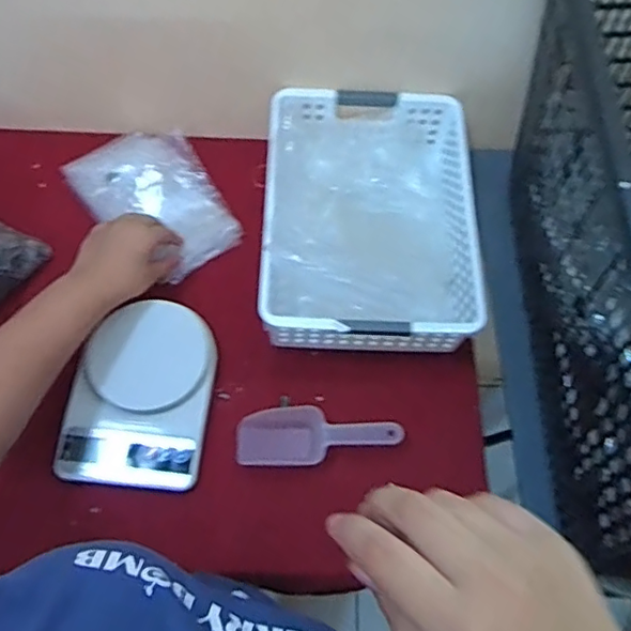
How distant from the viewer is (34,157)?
73.3cm

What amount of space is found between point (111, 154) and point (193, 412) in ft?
1.030

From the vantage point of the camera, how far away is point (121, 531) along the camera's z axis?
0.563 meters

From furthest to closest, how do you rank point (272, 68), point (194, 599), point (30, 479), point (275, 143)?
point (272, 68) > point (275, 143) > point (30, 479) > point (194, 599)

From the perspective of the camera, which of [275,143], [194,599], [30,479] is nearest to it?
[194,599]

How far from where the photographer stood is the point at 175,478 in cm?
56.9

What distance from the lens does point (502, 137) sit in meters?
0.741

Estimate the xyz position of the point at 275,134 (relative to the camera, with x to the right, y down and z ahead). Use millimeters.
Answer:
(-42, -191, 650)

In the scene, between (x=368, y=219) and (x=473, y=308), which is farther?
(x=368, y=219)

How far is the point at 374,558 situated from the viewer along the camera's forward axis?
237mm

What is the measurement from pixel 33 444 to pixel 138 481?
0.104 m

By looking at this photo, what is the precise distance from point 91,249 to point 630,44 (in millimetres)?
557

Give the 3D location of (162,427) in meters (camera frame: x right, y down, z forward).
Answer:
(-0.143, 0.104, 0.578)

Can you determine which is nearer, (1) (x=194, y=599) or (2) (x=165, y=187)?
(1) (x=194, y=599)

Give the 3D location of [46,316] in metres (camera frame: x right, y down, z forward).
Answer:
(-0.227, 0.000, 0.523)

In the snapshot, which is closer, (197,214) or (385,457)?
(385,457)

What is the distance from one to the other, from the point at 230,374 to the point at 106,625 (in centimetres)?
35.1

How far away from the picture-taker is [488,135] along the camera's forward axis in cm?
75.5

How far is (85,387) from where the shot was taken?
58.0cm

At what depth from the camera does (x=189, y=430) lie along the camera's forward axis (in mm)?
578

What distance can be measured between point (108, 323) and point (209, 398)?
12.3 cm

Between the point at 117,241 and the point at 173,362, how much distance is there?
0.125 meters

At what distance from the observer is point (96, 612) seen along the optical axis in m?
0.292
